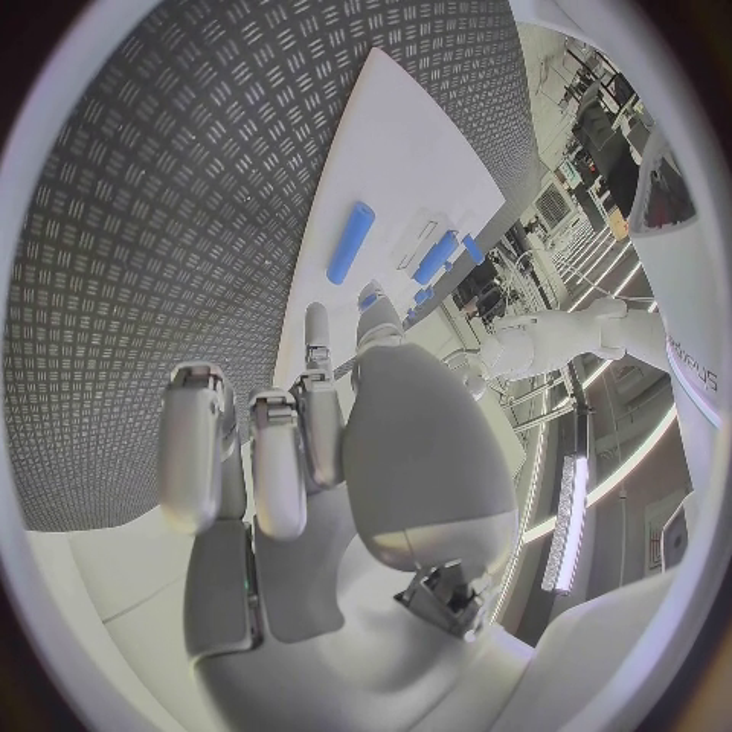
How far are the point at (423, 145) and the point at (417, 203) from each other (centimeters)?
4.9 cm

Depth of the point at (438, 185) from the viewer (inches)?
5.7 in

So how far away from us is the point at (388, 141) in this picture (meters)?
0.088 m

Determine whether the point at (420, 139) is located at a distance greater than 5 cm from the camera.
yes

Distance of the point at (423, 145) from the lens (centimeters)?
10.1 cm

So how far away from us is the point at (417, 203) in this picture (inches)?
5.9 in

